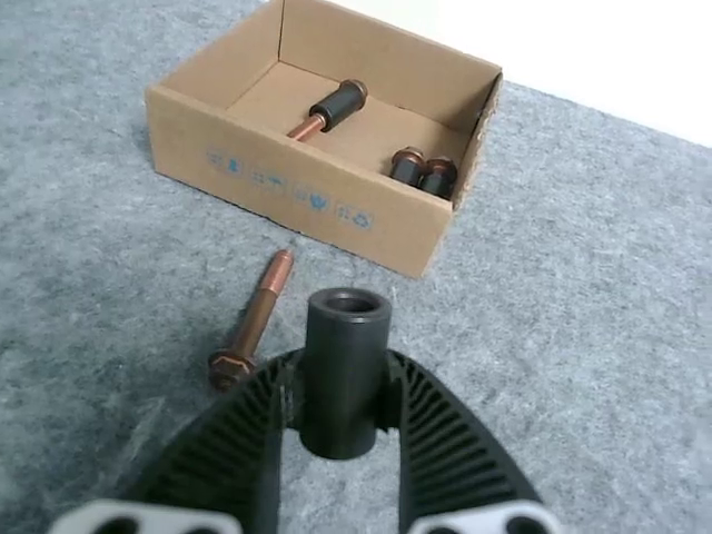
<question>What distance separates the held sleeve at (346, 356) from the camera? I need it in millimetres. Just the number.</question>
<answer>114</answer>
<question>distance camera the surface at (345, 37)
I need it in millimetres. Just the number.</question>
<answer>332</answer>
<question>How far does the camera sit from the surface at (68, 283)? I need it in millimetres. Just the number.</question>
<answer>214</answer>
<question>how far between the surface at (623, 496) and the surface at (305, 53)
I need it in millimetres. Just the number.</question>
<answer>317</answer>
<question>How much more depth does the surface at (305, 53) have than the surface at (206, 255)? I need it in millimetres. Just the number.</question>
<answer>110</answer>
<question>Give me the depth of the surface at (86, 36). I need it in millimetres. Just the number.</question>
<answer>334</answer>
